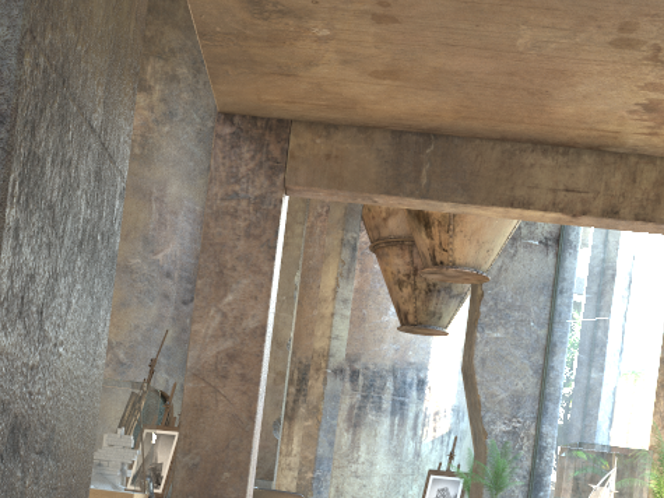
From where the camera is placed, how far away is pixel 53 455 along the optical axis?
281 cm

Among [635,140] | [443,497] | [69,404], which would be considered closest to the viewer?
[69,404]

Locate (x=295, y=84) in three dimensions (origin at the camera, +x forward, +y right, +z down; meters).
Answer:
(9.49, -0.28, -1.18)

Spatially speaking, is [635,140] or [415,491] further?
[415,491]

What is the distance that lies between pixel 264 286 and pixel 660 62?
3422mm

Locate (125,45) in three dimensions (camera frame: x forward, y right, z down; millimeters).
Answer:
(3269, -530, -507)

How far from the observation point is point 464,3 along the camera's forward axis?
7.78m

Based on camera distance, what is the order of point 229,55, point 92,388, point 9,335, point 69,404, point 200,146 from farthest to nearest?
point 200,146
point 229,55
point 92,388
point 69,404
point 9,335

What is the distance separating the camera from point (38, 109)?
8.09ft

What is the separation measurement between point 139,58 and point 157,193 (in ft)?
69.3

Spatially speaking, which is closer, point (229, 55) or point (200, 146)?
point (229, 55)

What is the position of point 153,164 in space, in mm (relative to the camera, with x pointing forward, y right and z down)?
(24421, -3472, -1602)

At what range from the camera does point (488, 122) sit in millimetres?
9871

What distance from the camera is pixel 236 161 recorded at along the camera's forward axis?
10253mm

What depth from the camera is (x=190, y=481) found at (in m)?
9.73

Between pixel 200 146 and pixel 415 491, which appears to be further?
pixel 200 146

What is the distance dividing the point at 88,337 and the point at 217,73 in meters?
6.49

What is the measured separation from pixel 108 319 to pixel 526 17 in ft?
16.8

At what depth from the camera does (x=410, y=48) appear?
855cm

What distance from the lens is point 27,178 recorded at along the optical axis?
7.93 ft

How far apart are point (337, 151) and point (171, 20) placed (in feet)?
50.8

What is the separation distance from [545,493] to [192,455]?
17171mm

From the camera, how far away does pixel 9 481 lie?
7.96ft
